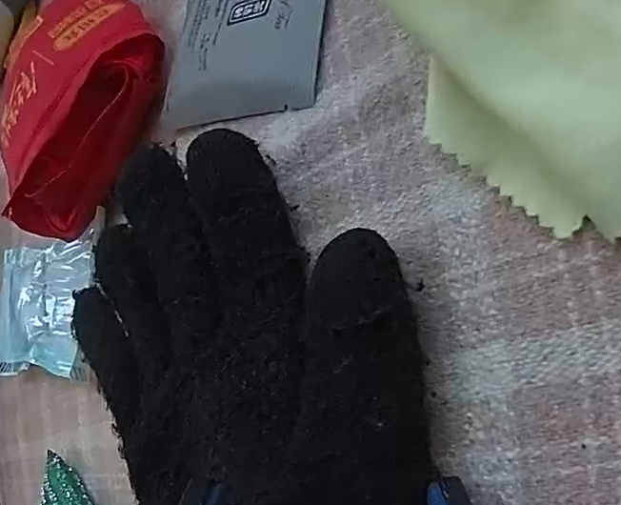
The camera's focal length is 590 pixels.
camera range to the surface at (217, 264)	6.4 in
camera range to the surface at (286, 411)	5.4 in
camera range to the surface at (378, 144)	5.7 in
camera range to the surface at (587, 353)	4.0 in
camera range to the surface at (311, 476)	4.8 in
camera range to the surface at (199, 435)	6.0 in
